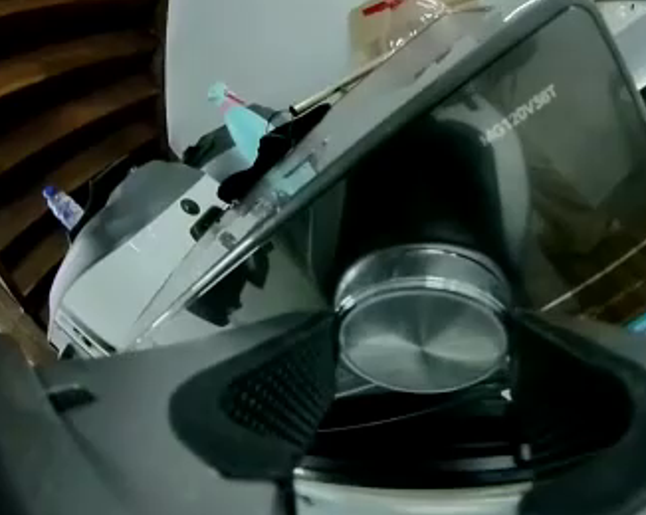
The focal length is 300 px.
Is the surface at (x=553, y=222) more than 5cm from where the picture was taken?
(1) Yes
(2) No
1
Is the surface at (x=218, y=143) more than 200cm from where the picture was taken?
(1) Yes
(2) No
2
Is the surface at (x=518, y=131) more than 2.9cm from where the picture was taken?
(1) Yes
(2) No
1
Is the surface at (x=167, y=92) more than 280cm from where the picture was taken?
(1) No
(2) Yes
1
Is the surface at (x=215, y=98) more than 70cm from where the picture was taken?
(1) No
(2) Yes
1
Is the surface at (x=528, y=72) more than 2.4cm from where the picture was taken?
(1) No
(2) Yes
2
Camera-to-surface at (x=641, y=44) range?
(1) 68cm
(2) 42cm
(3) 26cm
3
